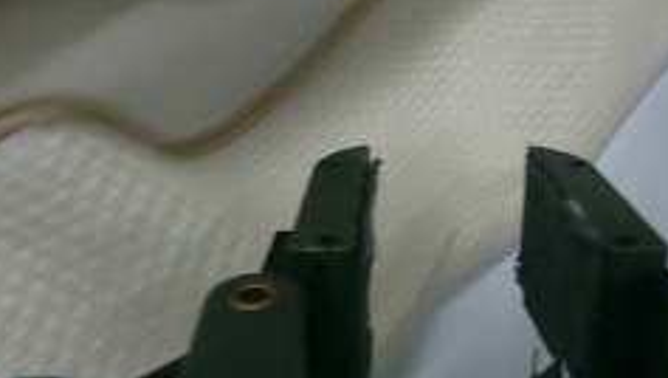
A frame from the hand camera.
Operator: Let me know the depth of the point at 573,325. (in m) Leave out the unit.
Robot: 0.078
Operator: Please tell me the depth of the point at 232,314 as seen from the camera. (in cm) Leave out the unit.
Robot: 6.9
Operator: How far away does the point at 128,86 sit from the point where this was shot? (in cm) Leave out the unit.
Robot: 15.4
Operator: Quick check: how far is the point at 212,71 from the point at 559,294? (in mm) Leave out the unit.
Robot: 112
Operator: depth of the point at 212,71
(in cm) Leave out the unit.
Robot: 16.4
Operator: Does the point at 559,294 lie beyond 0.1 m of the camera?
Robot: No
